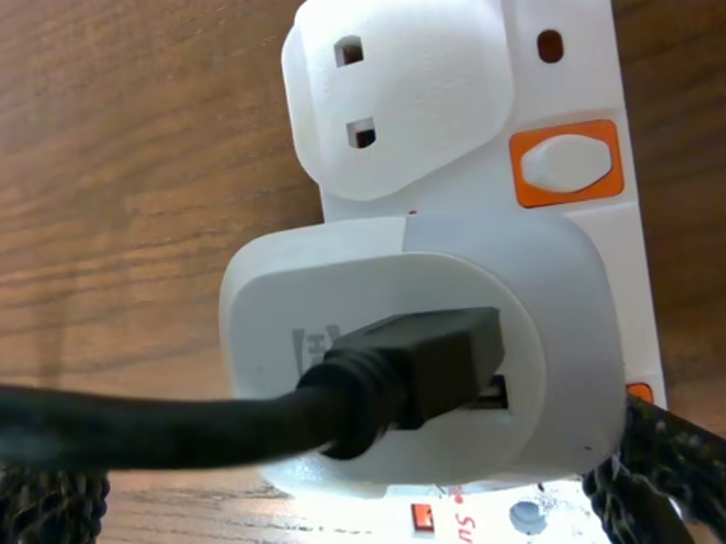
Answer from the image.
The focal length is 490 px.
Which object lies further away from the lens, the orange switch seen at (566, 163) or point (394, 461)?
I'd go with the orange switch seen at (566, 163).
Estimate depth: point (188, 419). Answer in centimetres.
The camera is 3.3 cm from point (188, 419).
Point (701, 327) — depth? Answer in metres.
Around 0.120 m.
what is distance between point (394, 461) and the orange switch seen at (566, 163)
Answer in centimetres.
It comes to 6.7 cm.
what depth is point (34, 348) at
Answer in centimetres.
Maybe 17.7 cm.
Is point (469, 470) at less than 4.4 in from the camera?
yes
